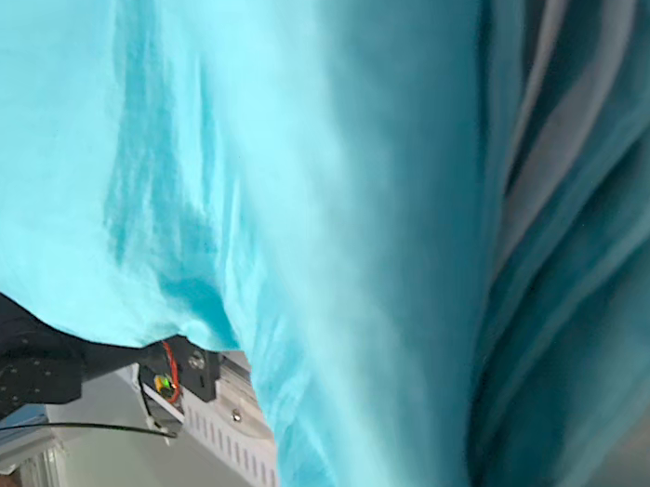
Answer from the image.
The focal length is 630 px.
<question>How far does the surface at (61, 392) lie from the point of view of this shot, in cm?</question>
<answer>I'd say 49.4cm.</answer>
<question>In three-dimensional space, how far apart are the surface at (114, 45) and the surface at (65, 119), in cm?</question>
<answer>Straight line: 3.9cm.</answer>
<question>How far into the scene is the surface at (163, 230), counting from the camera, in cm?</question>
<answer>Looks like 18.8cm.</answer>
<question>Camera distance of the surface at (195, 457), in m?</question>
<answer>0.541m, roughly.</answer>
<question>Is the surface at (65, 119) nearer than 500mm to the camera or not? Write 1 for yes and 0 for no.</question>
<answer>1</answer>
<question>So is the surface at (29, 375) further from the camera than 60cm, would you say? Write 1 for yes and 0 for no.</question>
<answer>0</answer>
